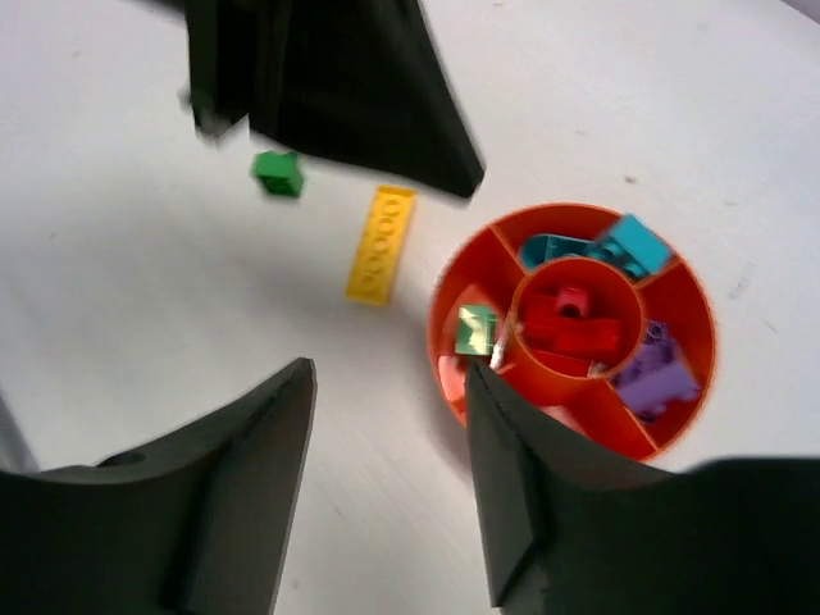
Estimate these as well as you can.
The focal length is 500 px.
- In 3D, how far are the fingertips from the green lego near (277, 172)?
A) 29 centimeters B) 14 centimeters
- A)
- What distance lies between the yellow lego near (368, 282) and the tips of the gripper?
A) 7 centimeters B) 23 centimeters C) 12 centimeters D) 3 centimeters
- B)
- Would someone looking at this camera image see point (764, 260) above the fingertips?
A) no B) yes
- B)
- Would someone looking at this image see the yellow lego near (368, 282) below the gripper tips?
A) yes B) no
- B)
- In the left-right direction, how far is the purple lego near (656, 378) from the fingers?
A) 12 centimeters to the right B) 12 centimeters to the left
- A)
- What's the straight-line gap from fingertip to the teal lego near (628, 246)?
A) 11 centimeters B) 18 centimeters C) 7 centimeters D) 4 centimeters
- B)
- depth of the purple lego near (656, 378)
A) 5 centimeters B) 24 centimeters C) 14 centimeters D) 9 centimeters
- B)
